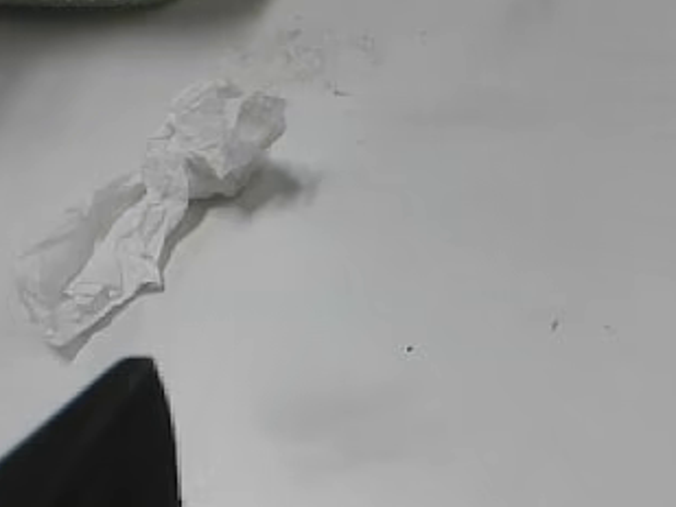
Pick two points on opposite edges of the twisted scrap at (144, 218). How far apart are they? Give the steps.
True size ≈ 11.9 cm
Endpoints: (38, 327), (268, 93)
Size in the image = √((268 - 38)² + (327 - 93)²) = 328 px
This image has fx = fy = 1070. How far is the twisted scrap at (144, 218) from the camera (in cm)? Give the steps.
Distance = focal length · true size / size in the image = 1070 · 11.9 / 328 = 38.8 cm
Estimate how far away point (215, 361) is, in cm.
37.1
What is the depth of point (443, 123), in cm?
44.8
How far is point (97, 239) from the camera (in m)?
0.41
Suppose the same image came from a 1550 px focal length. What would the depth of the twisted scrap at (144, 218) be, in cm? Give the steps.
Distance = focal length · true size / size in the image = 1550 · 11.9 / 328 = 56.2 cm
